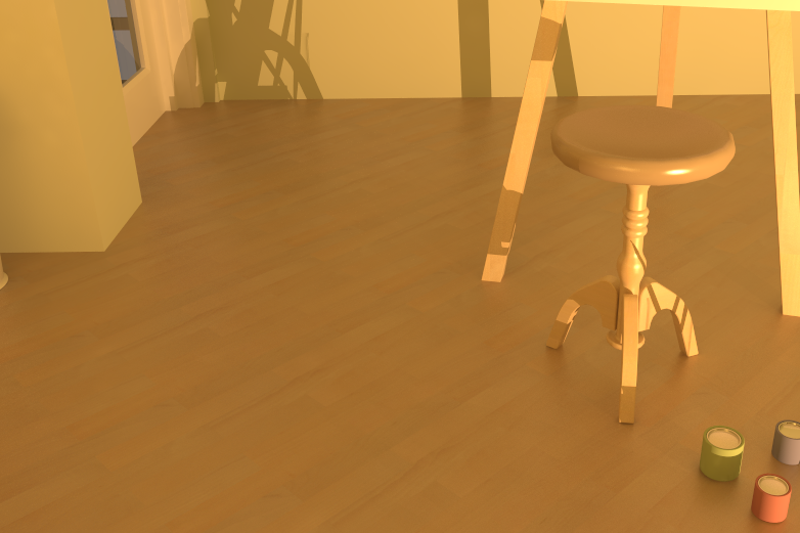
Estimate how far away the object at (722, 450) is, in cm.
166.7
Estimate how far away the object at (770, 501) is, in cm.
157.0
